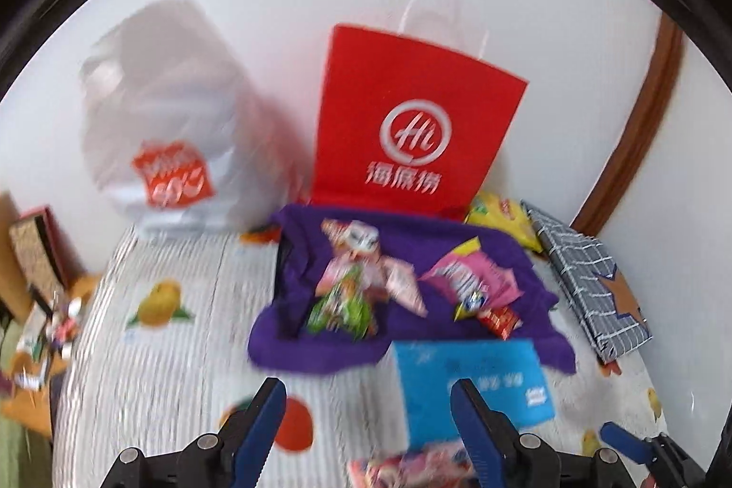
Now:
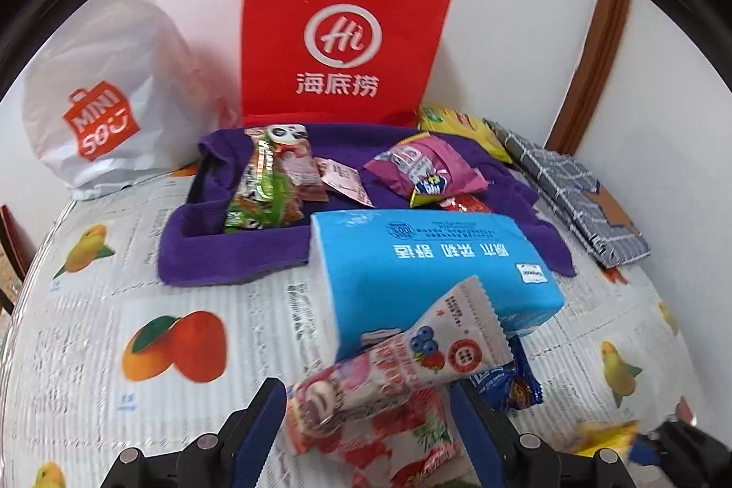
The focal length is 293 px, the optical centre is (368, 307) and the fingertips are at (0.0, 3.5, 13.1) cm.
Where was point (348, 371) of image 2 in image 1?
[411, 463]
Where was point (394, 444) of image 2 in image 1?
out of view
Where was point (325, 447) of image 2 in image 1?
out of view
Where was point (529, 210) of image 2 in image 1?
[547, 319]
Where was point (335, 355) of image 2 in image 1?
[402, 451]
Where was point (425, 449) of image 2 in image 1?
out of view
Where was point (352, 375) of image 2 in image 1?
[413, 467]
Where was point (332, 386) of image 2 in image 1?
[399, 472]
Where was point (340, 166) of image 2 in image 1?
[401, 270]
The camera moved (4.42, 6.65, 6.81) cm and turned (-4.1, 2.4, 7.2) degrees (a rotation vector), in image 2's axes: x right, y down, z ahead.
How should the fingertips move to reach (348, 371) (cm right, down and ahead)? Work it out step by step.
In image 1: (411, 463)
Lens distortion: too large to triangulate
Estimated depth ~ 12.5 cm
Right of the camera = (x - centre x) * depth / focal length = (348 - 368) * 12.5 / 293 = -0.9 cm
Down from the camera = (y - centre y) * depth / focal length = (371 - 307) * 12.5 / 293 = 2.7 cm
Offset = (right, down, depth) - fingertips = (-0.9, 2.7, 12.5) - (0.0, 3.5, 13.1) = (-0.9, -0.8, -0.6) cm
Between the fingers? yes
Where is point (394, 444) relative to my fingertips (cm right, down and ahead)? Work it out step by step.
In image 1: out of view, so can't triangulate
Estimated depth ~ 11.8 cm
Right of the camera ~ 1.1 cm
Down from the camera ~ 6.0 cm
Offset = (right, down, depth) - fingertips = (1.1, 6.0, 11.8) - (0.0, 3.5, 13.1) = (1.1, 2.5, -1.3) cm
Between the fingers? no
